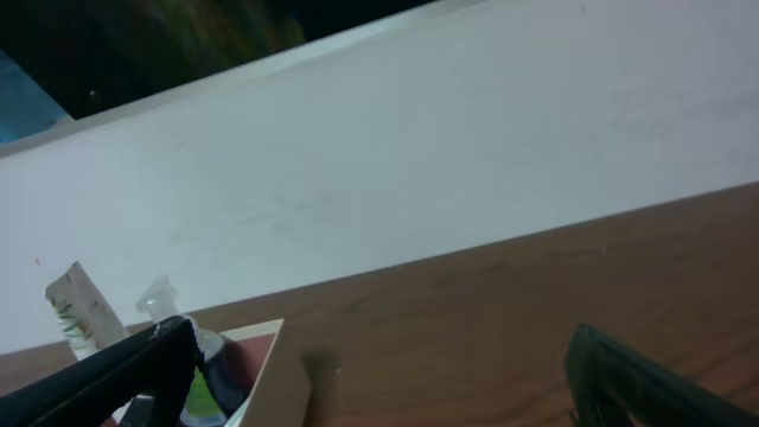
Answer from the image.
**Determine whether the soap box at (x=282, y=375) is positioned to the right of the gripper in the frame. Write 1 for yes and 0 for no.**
0

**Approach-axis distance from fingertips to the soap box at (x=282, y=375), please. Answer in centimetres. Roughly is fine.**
Approximately 19 cm.

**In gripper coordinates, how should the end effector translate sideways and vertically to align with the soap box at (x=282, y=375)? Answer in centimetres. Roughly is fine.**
Left 9 cm, down 22 cm.

